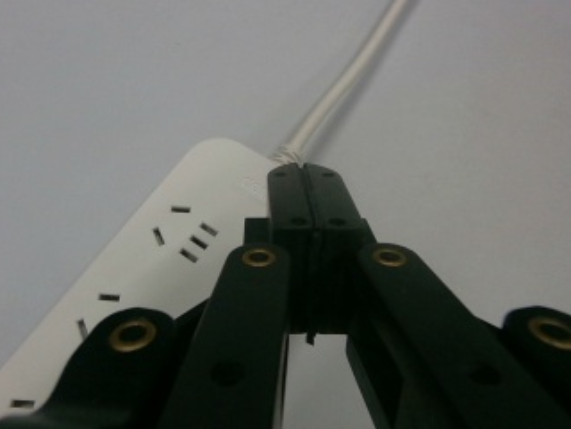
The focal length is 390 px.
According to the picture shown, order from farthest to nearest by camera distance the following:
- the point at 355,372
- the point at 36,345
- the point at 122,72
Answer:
1. the point at 122,72
2. the point at 36,345
3. the point at 355,372

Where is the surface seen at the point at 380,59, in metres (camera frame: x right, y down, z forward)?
(0.057, -0.092, 0.232)

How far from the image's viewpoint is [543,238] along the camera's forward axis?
0.19m

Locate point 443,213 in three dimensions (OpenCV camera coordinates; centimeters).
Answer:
(7.9, 0.0, 19.6)

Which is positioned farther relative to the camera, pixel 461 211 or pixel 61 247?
pixel 461 211

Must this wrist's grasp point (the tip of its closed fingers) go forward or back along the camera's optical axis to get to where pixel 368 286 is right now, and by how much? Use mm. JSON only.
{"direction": "back", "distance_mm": 40}

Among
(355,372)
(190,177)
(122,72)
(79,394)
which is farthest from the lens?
(122,72)

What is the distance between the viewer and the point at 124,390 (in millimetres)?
50

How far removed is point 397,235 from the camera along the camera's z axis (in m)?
0.19

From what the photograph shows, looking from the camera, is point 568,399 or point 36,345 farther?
point 36,345

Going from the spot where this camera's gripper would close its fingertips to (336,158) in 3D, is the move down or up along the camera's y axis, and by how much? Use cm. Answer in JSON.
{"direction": "up", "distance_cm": 3.6}

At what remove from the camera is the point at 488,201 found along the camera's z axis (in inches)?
7.89

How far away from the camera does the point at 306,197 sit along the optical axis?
0.322 ft

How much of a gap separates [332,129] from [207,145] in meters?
0.08

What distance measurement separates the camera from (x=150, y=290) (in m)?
0.14

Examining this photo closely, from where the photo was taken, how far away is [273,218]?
88 millimetres

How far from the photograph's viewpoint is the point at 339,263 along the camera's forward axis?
86mm

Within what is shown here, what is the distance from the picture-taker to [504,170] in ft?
0.68

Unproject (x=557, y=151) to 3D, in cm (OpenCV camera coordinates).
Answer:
(14.9, -3.5, 21.6)

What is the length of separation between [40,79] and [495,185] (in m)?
0.25

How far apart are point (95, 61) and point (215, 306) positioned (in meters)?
0.21

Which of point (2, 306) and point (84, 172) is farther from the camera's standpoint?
point (84, 172)

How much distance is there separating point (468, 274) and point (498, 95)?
114mm

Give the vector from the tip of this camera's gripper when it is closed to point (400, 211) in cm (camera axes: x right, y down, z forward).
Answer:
(5.1, -0.8, 8.1)

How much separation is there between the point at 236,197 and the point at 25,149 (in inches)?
4.76

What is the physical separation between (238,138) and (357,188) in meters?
0.07

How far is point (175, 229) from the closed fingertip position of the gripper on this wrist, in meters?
0.06
